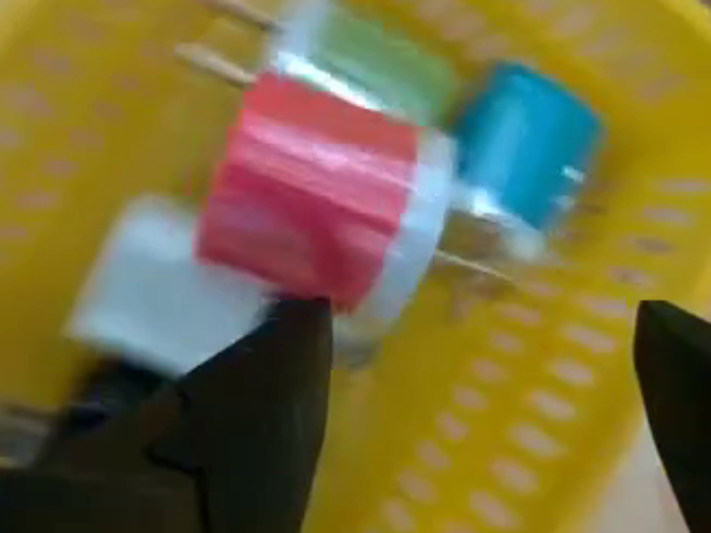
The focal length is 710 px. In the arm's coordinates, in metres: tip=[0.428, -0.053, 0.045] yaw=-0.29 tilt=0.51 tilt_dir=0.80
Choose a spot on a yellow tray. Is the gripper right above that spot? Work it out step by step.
Yellow tray: at (609, 296)
Where the gripper would land: (408, 311)
Gap right in the image ≈ 0.031 m
Gap up in the image ≈ 0.004 m
Image right, in the arm's axes = (cos(yaw), sin(yaw)) = (cos(-0.29), sin(-0.29)) = (0.958, -0.286)
Image up, in the arm's axes = (-sin(yaw), cos(yaw)) = (0.286, 0.958)
Move = gap right * image right + gap up * image up = 0.031 * (0.958, -0.286) + 0.004 * (0.286, 0.958) = (0.031, -0.005) m
New position = tip + move = (0.428, -0.053) + (0.031, -0.005) = (0.459, -0.058) m
Length of the move = sqrt(0.031^2 + (-0.005)^2) = 0.031 m
Lined up (within 0.02 m)? 0.031 >= 0.02, so no
